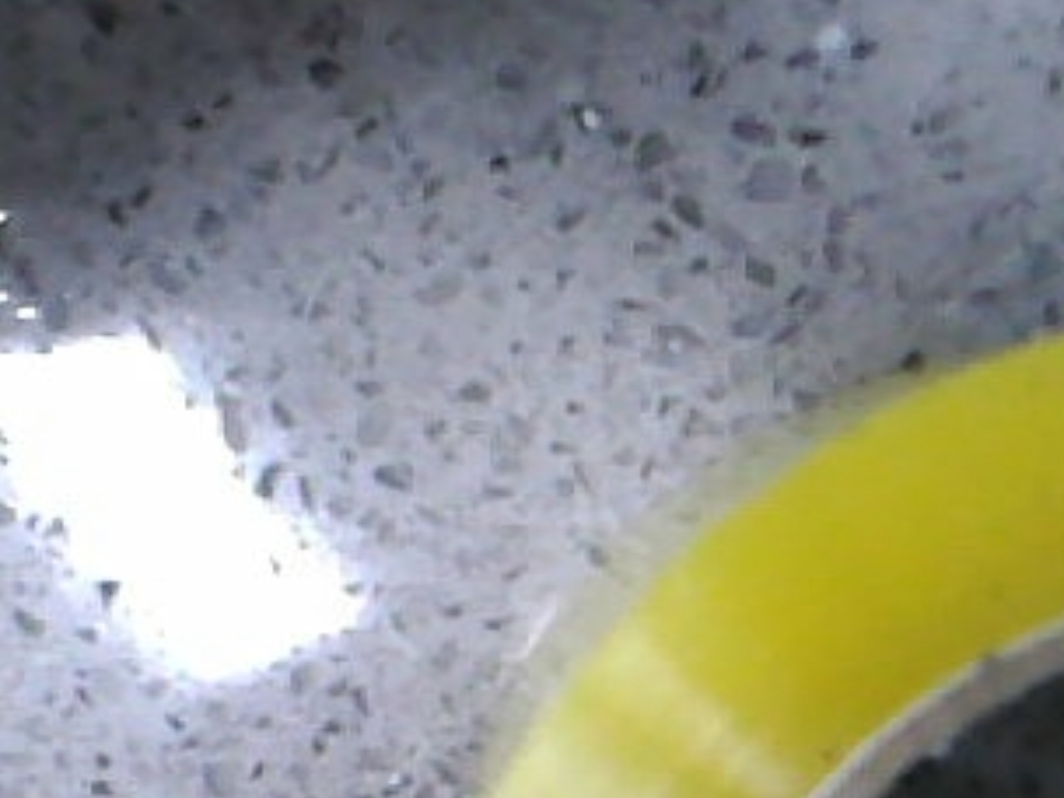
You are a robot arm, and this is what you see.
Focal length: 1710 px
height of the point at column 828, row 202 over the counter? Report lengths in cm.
0.0
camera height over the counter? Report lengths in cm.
14.4
